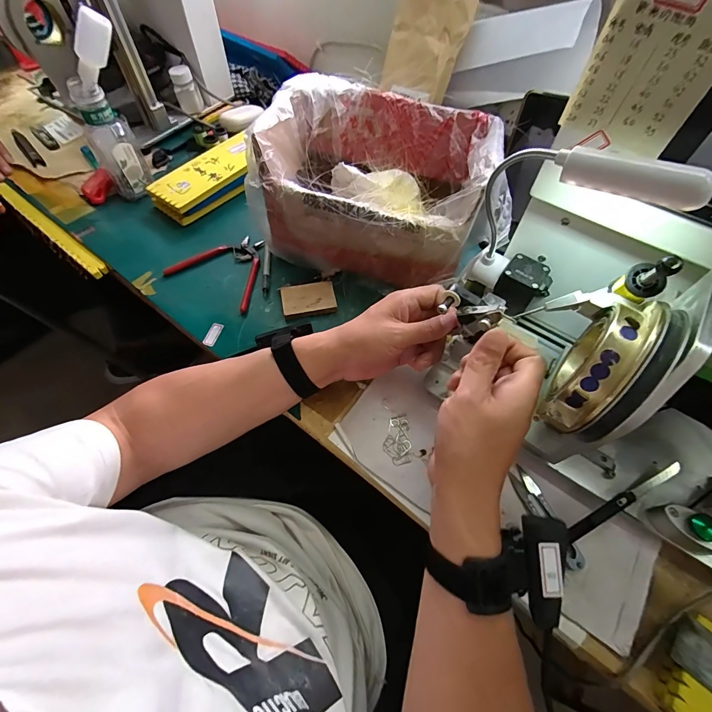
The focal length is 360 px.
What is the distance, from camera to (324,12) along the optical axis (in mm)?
708

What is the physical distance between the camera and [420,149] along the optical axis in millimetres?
482

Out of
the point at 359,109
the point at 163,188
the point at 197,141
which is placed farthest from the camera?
the point at 197,141

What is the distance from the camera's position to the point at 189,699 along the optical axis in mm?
209

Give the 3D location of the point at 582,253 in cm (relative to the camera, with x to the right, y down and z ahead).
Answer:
(24.2, -11.0, 38.7)

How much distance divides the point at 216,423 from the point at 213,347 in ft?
0.420

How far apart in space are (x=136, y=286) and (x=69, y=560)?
1.206 ft

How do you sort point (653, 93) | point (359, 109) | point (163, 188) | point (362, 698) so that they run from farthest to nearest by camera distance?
1. point (163, 188)
2. point (359, 109)
3. point (362, 698)
4. point (653, 93)

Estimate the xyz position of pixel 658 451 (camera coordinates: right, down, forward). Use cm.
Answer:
(31.9, 10.1, 38.3)

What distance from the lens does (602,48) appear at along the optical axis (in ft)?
0.785

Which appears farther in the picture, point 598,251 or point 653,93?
point 598,251

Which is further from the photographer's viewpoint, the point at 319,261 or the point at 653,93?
the point at 319,261

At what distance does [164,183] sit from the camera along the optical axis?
56.6 cm

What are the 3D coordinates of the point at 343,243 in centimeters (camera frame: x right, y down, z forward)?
(-1.7, -14.6, 47.0)

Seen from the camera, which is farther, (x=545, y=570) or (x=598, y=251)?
(x=598, y=251)

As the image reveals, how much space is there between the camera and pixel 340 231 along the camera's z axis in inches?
17.89

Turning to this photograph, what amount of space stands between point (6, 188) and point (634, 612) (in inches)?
39.44

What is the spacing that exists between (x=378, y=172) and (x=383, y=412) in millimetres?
330

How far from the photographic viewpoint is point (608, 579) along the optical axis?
343 millimetres

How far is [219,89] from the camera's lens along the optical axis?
0.721 meters

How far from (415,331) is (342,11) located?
28.05 inches

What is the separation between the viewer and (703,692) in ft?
0.928

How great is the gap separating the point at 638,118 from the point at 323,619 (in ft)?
1.665
